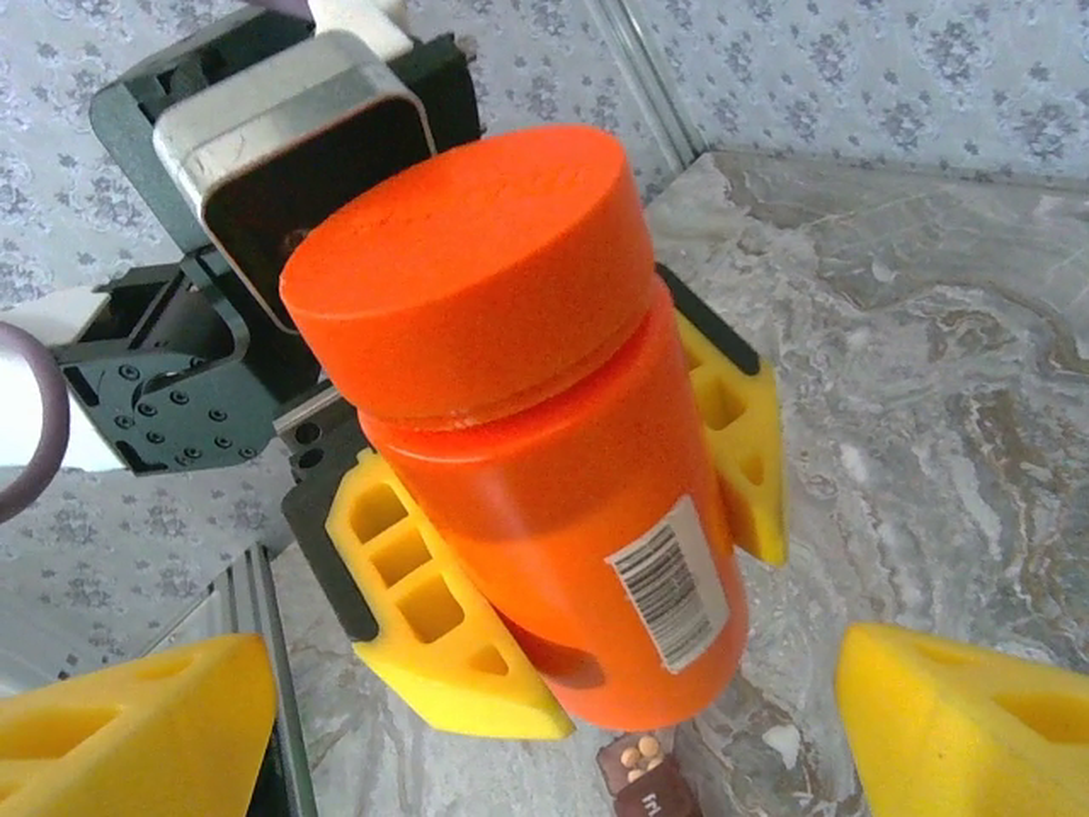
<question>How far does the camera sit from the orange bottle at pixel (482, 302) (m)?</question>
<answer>I'd say 0.071 metres.</answer>
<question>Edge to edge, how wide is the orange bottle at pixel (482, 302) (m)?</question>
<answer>0.043 metres</answer>
